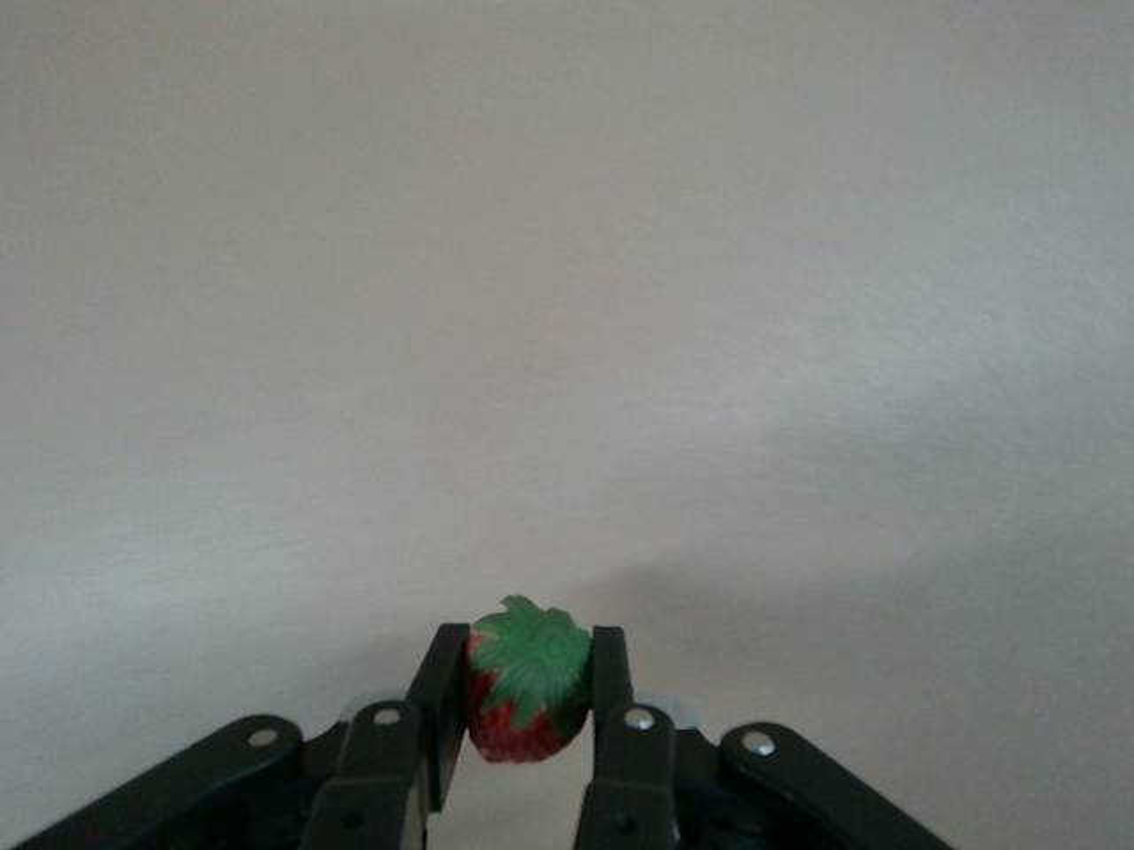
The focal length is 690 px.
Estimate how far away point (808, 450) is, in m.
0.23
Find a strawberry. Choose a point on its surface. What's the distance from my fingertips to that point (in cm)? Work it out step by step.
Where the fingertips would meet: pixel (529, 692), depth ≈ 16.4 cm
Strawberry: pixel (525, 654), depth ≈ 14.0 cm
Forward = object depth - fingertip depth = 14.0 - 16.4 = -2.4 cm
Right of the fingertips ≈ 0.1 cm
Down from the fingertips ≈ -1.7 cm
Total distance = √(forward² + right² + down²) = √((-2.4)² + 0.1² + (-1.7)²) = 2.9 cm
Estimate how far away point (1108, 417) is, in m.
0.23
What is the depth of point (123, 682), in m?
0.21
